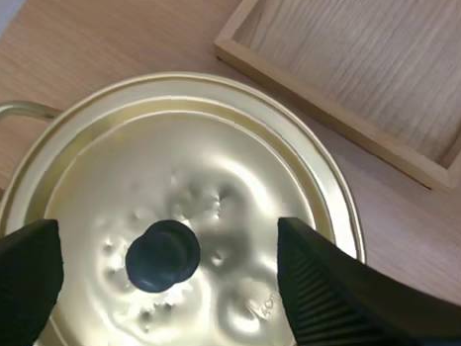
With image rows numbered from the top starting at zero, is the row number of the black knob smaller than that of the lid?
no

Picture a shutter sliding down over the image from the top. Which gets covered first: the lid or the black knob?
the lid

